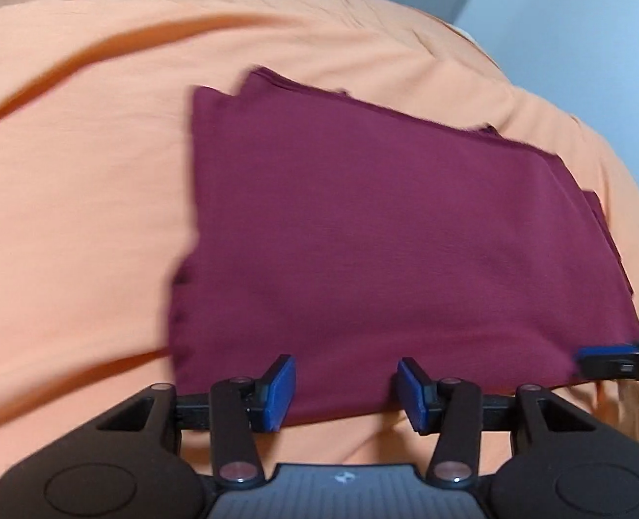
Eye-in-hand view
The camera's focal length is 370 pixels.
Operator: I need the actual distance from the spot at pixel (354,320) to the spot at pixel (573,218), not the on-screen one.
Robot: approximately 30.1 centimetres
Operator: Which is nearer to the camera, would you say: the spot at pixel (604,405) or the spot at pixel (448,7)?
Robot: the spot at pixel (604,405)
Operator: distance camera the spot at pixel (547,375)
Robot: approximately 19.4 centimetres
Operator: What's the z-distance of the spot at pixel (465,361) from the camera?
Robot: approximately 18.6 centimetres
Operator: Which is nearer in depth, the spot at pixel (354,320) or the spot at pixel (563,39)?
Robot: the spot at pixel (354,320)
